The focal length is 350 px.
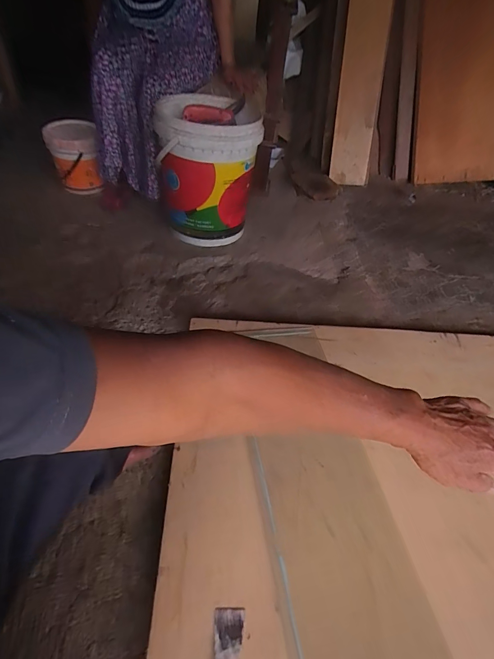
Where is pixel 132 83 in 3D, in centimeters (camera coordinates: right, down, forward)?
(-33.4, -71.9, 101.6)

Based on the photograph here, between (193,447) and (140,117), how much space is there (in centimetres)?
103.0

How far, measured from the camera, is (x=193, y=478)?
1.943ft

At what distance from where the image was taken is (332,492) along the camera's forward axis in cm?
60.4

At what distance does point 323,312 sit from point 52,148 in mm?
1072

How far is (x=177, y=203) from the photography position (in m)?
1.050

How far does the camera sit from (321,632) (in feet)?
1.553

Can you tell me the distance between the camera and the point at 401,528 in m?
0.592

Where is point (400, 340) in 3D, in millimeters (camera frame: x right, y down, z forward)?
(386, 29, 874)

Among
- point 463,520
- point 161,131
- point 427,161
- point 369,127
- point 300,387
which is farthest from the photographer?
point 427,161

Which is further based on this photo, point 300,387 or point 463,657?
point 463,657

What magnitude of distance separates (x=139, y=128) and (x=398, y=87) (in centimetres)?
131.2

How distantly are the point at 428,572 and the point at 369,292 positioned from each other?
0.745m

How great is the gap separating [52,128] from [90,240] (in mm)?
425

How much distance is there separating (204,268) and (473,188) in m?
1.472

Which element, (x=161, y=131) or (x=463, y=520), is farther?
(x=161, y=131)

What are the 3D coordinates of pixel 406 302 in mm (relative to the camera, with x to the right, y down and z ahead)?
(499, -84, 1089)

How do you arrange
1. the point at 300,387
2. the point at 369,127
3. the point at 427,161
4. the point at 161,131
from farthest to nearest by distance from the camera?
1. the point at 427,161
2. the point at 369,127
3. the point at 161,131
4. the point at 300,387

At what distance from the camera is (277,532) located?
54.5 centimetres

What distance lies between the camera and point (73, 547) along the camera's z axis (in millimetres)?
544

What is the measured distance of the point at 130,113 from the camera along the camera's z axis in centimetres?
107.8

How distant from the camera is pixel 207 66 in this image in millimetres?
1146
